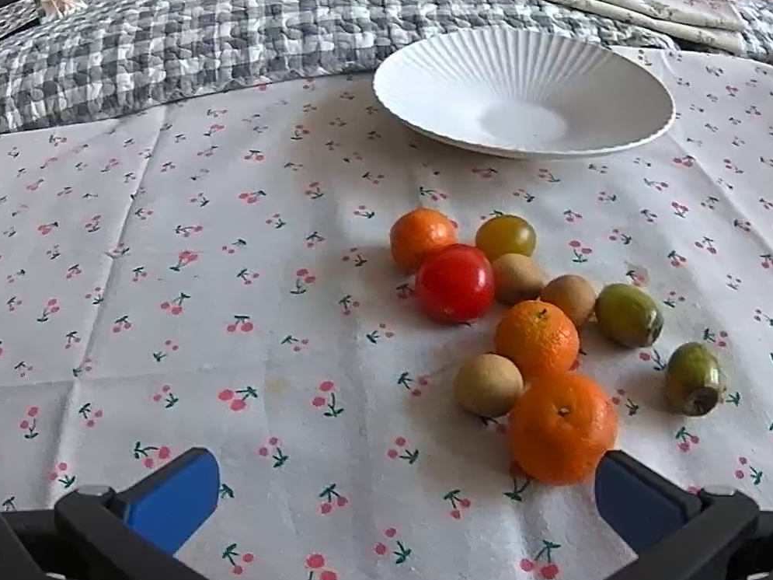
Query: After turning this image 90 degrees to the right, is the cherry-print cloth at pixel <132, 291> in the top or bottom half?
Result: Top
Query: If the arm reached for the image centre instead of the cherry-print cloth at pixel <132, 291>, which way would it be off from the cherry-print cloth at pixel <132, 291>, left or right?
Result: Right
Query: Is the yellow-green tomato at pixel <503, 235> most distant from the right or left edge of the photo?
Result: Left
